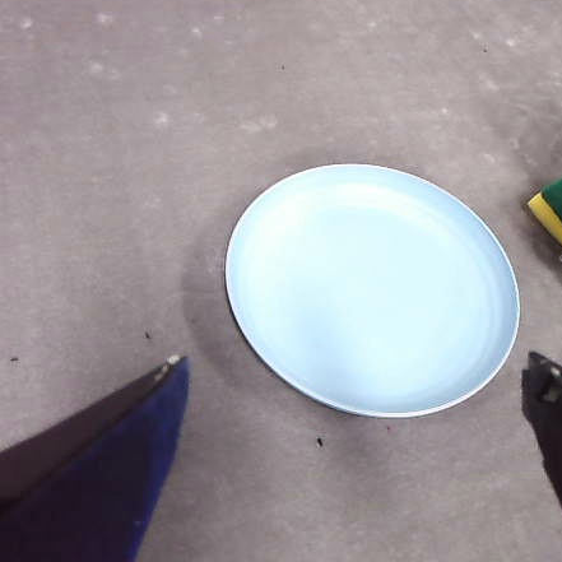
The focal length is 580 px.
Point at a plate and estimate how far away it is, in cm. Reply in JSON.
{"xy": [372, 284], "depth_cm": 41.0}
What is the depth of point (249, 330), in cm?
35.3
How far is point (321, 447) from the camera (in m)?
0.339
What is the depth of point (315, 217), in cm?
43.4
